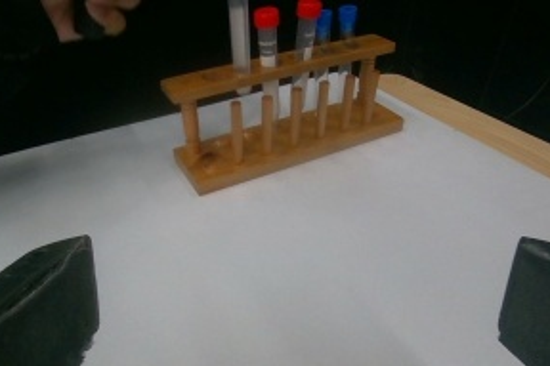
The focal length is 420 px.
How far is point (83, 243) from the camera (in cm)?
8.4
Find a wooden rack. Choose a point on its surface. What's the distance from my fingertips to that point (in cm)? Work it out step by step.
Where the fingertips would meet: at (287, 260), depth ≈ 11.2 cm
Wooden rack: at (226, 159), depth ≈ 39.4 cm
Forward = object depth − fingertip depth = 39.4 − 11.2 = 28.2 cm
Right of the fingertips ≈ -3.6 cm
Down from the fingertips ≈ -7.5 cm
Distance = √(forward² + right² + down²) = √(28.2² + (-3.6)² + (-7.5)²) = 29.4 cm
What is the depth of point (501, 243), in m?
0.318
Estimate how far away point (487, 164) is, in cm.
39.8
